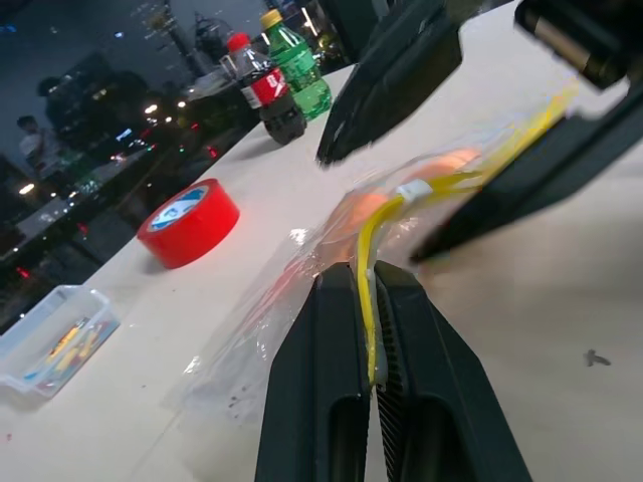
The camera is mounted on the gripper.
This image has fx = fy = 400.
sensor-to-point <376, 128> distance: 10.5 cm
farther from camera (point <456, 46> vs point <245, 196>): point <245, 196>
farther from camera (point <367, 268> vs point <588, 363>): point <588, 363>
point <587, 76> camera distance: 11.7 cm
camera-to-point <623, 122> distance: 10.4 cm
